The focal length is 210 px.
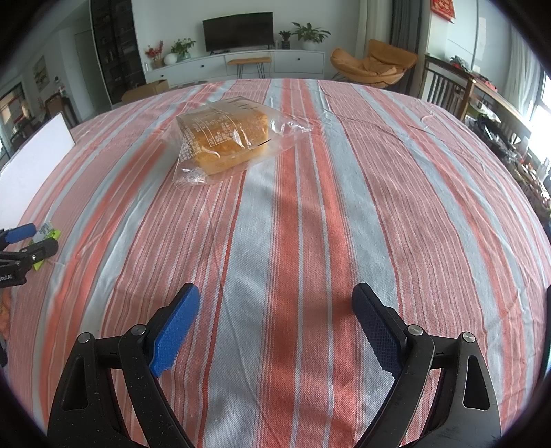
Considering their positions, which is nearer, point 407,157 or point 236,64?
point 407,157

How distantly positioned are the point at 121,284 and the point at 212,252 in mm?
77

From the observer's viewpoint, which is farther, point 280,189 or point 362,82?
point 362,82

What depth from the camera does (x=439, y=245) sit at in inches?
5.41

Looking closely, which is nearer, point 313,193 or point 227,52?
point 313,193

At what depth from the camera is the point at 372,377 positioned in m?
0.09

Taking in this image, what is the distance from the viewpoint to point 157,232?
0.15m

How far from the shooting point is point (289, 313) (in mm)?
115

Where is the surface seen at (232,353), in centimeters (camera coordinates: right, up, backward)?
(-2.2, -6.9, -10.1)

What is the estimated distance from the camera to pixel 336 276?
0.13 metres

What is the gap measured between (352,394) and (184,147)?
20.0 centimetres

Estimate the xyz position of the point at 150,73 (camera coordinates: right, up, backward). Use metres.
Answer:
(-1.731, 2.199, -2.039)

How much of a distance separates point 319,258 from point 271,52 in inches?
111.57

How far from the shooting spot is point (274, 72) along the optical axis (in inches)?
84.49

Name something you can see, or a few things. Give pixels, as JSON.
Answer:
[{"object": "green packet", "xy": [47, 230]}, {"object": "board", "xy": [34, 162]}]

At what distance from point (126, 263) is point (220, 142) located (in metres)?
0.12

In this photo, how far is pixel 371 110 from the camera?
1.007ft

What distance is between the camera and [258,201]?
170 millimetres
